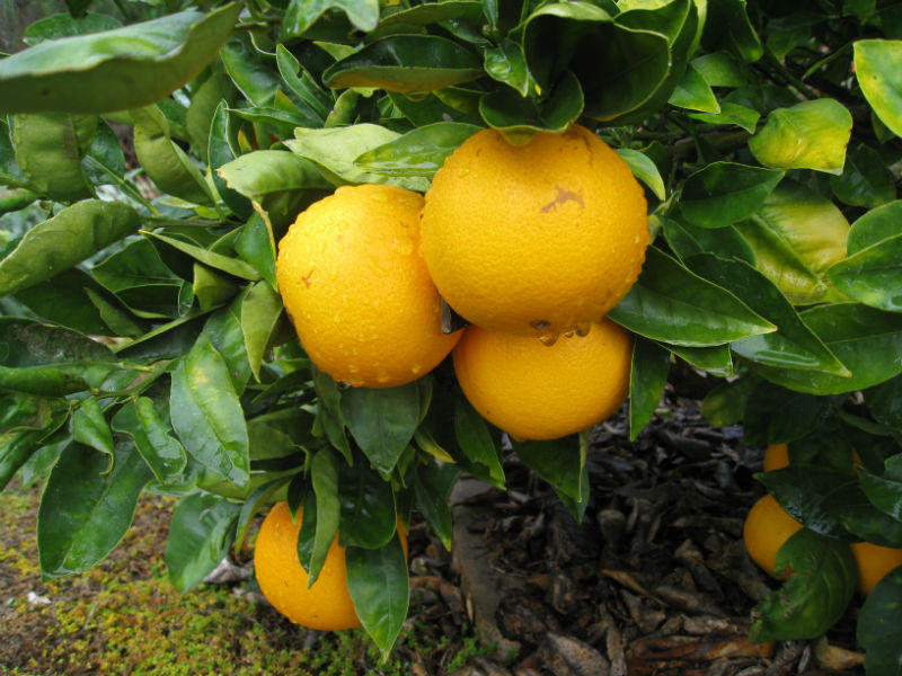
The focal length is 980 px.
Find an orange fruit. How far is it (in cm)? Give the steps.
Location: (534, 231)
Opposite edges: (424, 240), (645, 222)
Size in the image = √((645 - 424)² + (240 - 222)²) = 222 px
Actual size ≈ 8.0 cm
Depth = focal length × actual size / size in the image = 980 × 8.0 / 222 = 35.3 cm
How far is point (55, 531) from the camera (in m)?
0.406
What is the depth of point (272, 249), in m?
0.405
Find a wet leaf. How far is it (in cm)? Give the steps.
Location: (87, 507)
Opposite edges: (45, 576), (125, 444)
Size in the image = √((125 - 45)² + (576 - 444)²) = 154 px
Actual size ≈ 6.5 cm
Depth = focal length × actual size / size in the image = 980 × 6.5 / 154 = 41.4 cm
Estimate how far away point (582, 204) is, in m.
0.348
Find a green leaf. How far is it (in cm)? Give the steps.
Location: (684, 307)
Opposite edges: (629, 292), (774, 330)
Size in the image = √((774 - 629)² + (330 - 292)²) = 150 px
Actual size ≈ 6.1 cm
Depth = focal length × actual size / size in the image = 980 × 6.1 / 150 = 39.9 cm
